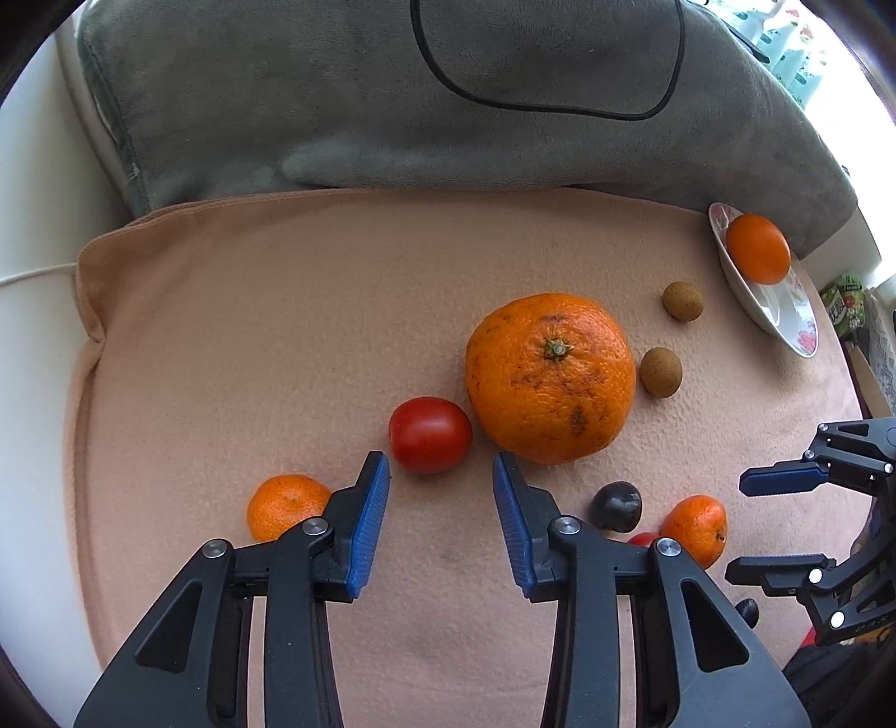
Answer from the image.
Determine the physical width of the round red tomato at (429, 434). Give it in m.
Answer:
0.032 m
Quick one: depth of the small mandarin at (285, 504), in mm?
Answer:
104 mm, roughly.
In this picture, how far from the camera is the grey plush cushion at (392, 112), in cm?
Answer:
Its depth is about 14.8 cm.
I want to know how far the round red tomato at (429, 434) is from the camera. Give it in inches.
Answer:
4.8 in, roughly.
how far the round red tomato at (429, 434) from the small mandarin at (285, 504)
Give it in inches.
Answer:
About 2.3 in.
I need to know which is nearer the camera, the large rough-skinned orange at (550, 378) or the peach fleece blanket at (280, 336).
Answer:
The large rough-skinned orange.
